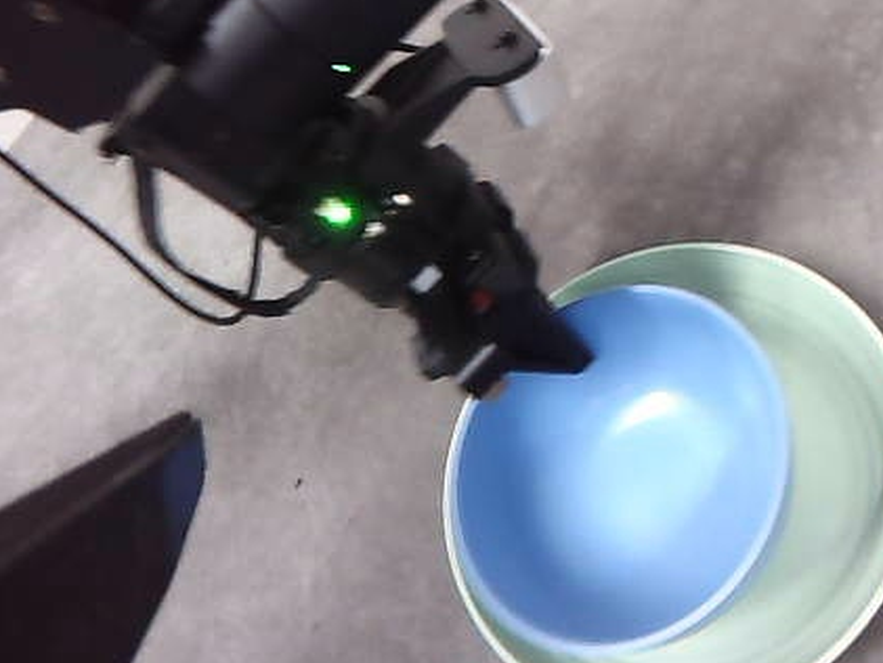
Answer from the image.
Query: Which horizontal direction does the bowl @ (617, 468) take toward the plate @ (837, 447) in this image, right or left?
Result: Right.
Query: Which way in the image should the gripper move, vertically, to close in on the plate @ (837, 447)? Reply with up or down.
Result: Down.
